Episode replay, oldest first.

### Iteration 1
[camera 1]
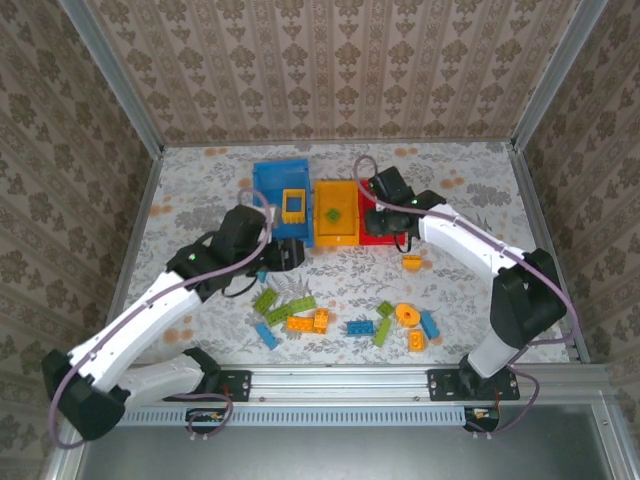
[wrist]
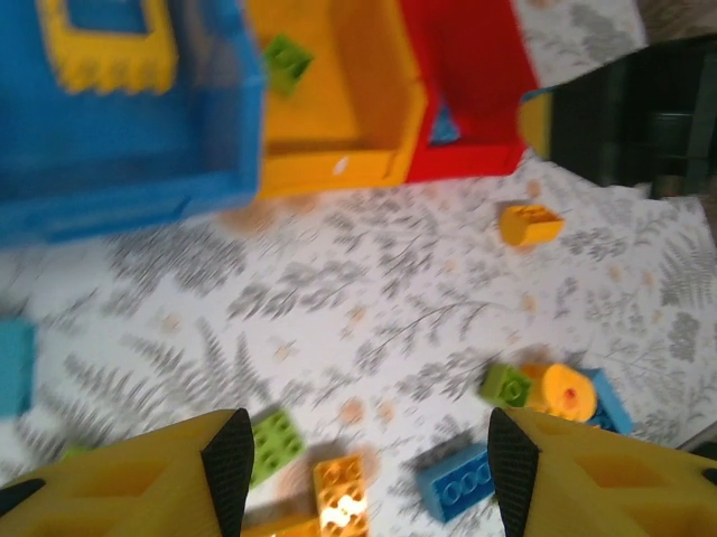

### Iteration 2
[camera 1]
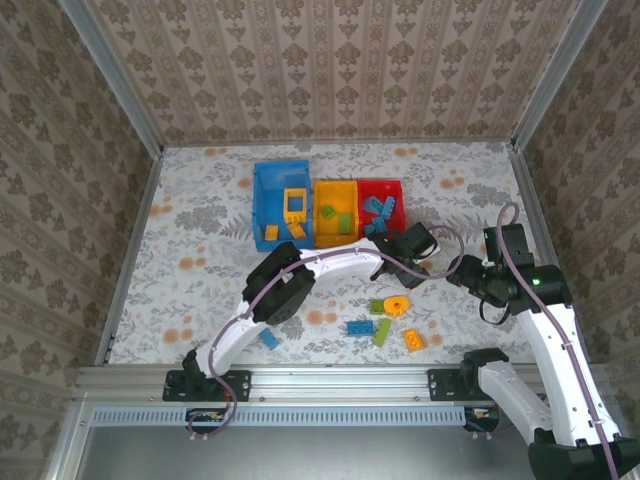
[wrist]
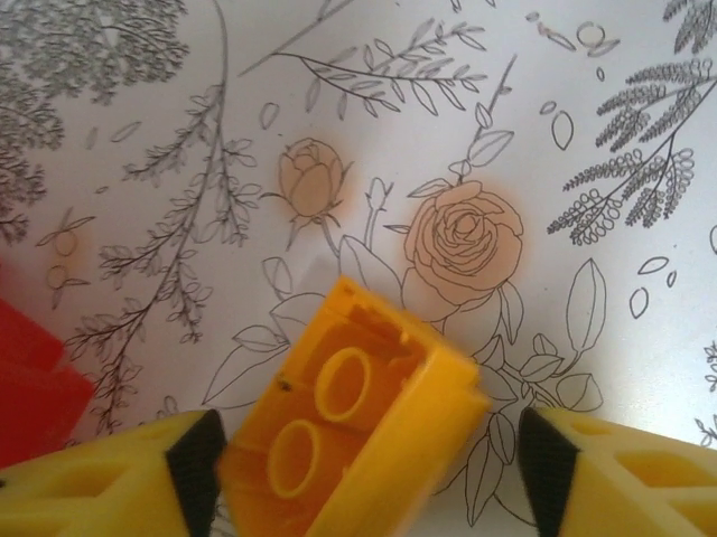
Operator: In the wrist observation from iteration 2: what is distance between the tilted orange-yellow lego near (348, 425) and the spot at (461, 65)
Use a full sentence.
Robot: The real-world distance between the tilted orange-yellow lego near (348, 425) and the spot at (461, 65) is approximately 8.5 centimeters.
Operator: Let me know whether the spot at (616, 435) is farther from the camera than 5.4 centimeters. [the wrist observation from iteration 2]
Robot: yes
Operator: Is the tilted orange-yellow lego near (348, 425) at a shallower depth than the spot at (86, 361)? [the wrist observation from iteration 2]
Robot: yes
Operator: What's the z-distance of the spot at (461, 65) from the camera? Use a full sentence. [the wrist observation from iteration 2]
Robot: The distance between the lens and the spot at (461, 65) is 10.4 centimeters.
